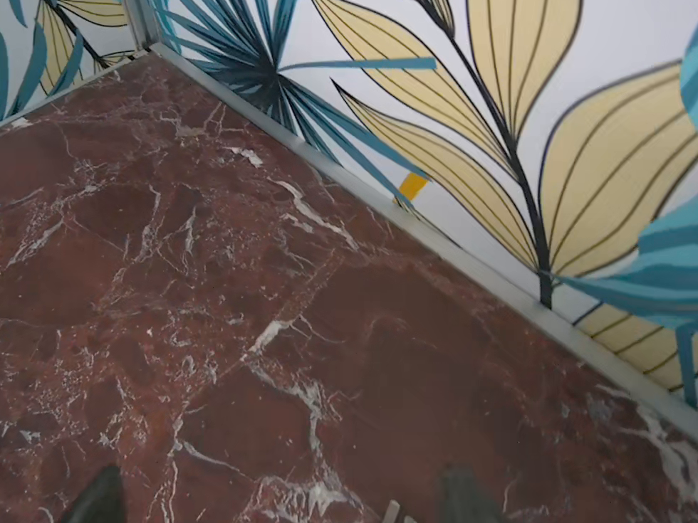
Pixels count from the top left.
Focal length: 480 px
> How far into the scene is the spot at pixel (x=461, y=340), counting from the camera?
0.410 meters
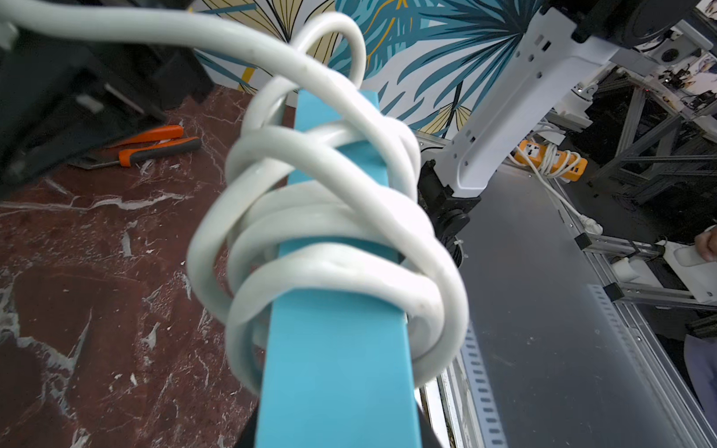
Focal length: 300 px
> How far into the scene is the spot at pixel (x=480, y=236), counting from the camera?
0.626 meters
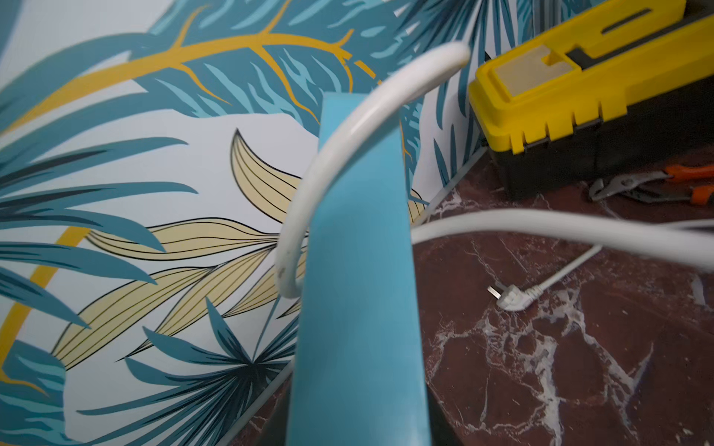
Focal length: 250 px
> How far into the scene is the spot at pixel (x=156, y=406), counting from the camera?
0.398 meters
